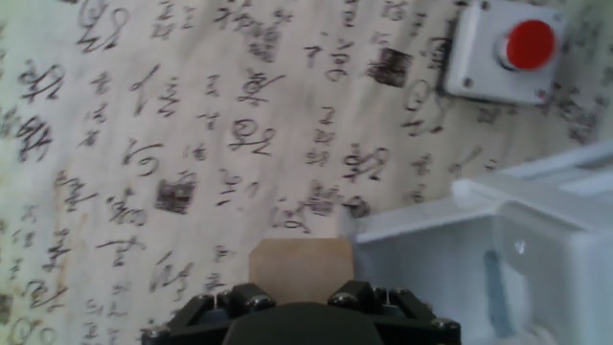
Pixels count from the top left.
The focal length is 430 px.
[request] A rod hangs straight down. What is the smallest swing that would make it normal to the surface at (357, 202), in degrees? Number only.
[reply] 0
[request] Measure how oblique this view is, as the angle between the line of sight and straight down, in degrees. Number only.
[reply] 7
